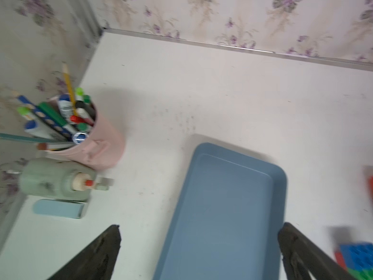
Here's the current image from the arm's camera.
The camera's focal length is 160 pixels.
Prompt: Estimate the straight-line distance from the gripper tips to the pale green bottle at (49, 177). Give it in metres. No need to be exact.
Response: 0.26 metres.

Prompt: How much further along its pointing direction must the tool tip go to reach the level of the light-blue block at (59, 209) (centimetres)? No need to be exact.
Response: 13 centimetres.

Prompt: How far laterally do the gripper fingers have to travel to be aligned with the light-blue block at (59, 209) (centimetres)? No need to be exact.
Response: Left by 24 centimetres.

